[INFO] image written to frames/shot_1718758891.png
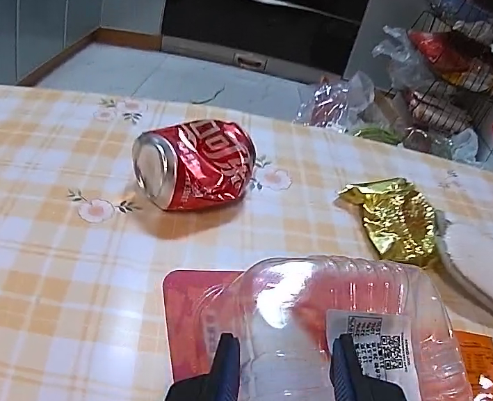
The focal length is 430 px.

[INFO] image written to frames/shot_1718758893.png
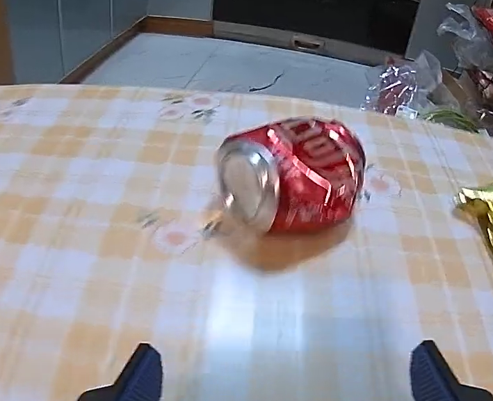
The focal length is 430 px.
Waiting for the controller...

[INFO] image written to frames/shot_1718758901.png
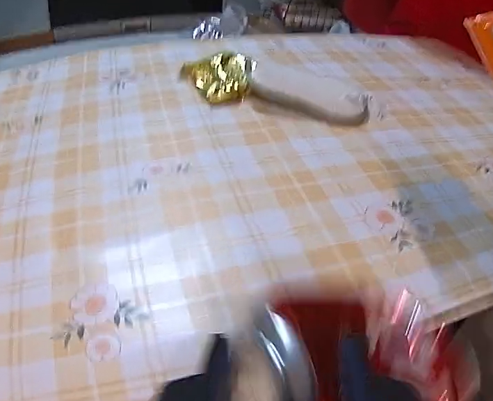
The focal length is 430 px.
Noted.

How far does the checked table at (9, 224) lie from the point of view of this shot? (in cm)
36.1 cm

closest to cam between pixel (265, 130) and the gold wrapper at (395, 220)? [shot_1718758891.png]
the gold wrapper at (395, 220)

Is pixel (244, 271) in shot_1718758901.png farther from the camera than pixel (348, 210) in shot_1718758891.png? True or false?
false

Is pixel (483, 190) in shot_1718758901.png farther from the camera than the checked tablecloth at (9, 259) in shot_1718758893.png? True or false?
true

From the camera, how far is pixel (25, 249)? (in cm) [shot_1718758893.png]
26.5 cm

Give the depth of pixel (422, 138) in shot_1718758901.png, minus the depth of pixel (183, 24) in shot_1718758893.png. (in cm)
-139.5 cm

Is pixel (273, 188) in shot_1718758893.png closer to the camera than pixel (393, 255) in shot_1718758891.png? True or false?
true

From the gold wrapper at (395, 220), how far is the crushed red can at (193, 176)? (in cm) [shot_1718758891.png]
18.8 cm

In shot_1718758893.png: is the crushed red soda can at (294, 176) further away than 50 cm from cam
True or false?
false

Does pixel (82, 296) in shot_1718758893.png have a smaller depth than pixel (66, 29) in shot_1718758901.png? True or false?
true

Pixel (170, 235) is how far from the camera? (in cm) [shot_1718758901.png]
36.2 cm

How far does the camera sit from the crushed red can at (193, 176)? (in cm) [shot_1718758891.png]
34.1 cm

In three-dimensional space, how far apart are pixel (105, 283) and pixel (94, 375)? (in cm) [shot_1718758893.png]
6.3 cm

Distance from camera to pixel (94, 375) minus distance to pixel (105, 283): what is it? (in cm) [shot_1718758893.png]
-4.7 cm

